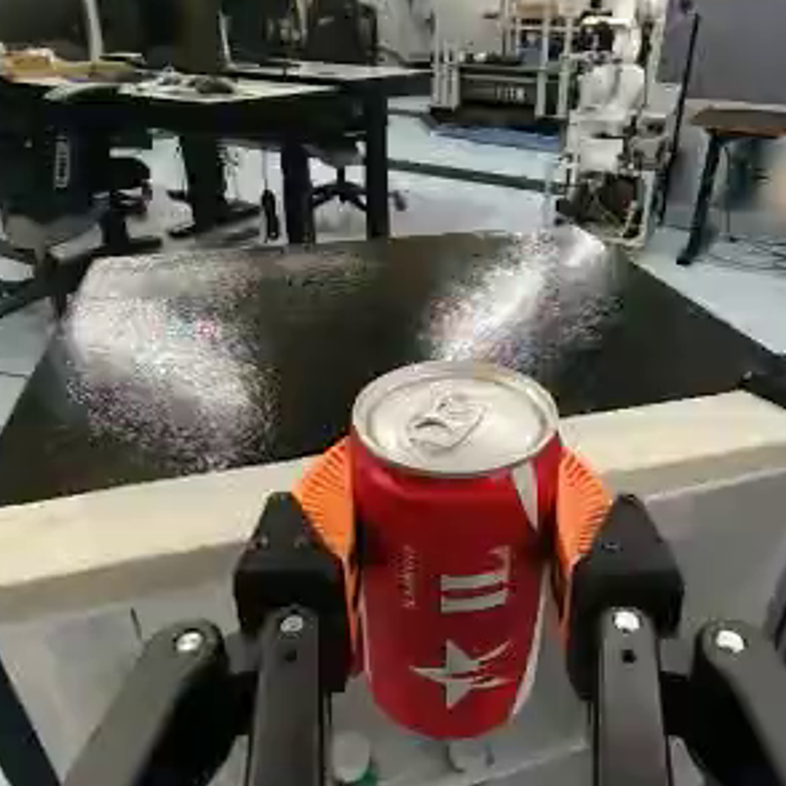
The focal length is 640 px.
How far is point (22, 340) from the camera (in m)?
2.110
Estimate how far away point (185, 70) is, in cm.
210.2
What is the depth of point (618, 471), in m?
0.316
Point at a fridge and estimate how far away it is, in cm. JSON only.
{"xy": [314, 335], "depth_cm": 44.2}
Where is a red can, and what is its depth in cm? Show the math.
Position in the image: (455, 632)
Edges: (457, 364), (457, 736)
Size in pixels = 736 - 364 = 372 px
Actual size ≈ 10.8 cm
Distance from the camera = focal length · actual size / size in pixels = 640 · 10.8 / 372 = 18.6 cm
